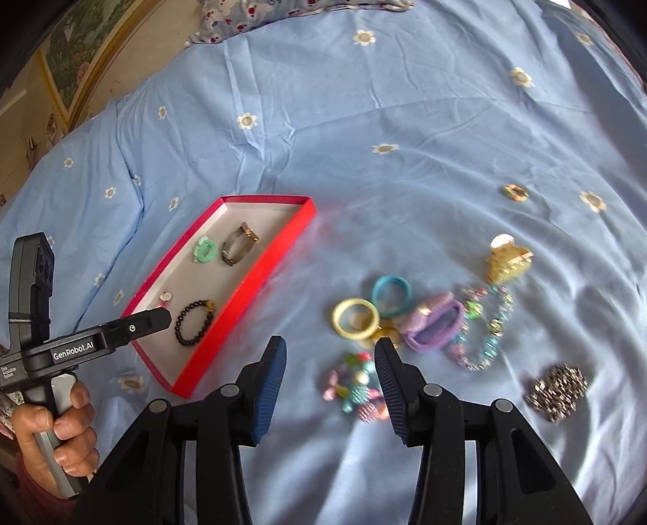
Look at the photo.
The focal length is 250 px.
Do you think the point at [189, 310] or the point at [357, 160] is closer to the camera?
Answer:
point at [189, 310]
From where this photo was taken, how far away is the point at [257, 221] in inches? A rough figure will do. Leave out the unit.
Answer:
15
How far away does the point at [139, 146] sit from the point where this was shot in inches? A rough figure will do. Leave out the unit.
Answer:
24
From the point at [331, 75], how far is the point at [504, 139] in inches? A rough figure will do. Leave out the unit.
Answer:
14
